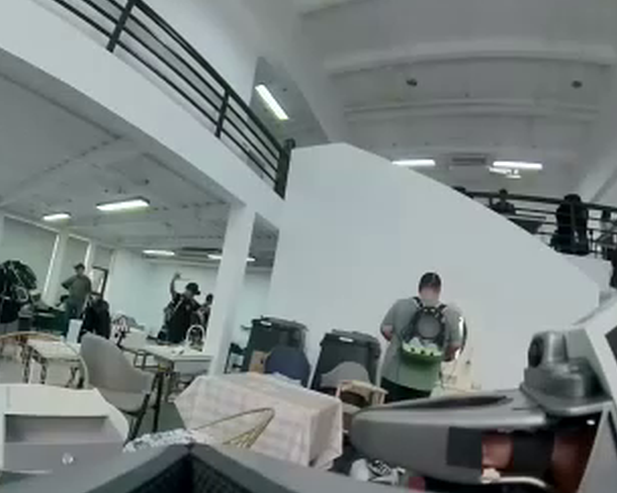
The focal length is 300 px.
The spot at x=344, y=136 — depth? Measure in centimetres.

738.6

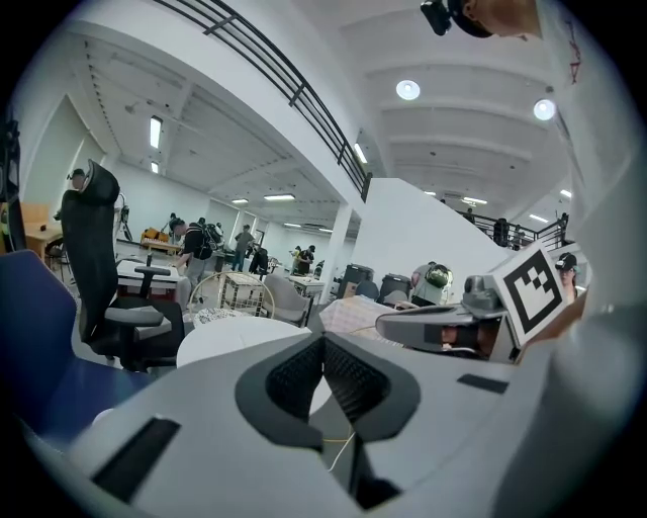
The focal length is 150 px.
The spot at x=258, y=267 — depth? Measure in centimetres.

406.0

